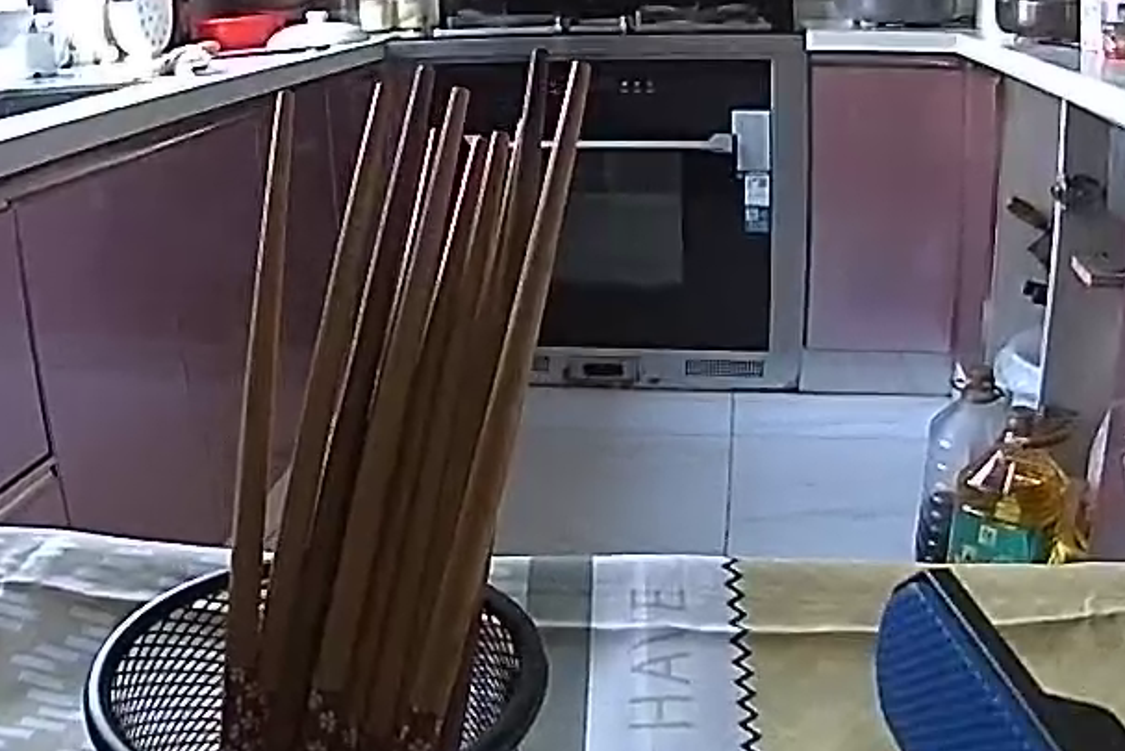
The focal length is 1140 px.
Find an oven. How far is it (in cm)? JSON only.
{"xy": [677, 279], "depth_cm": 245.4}
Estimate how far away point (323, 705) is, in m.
0.23
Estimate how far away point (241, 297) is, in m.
1.84
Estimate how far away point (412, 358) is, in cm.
25.6
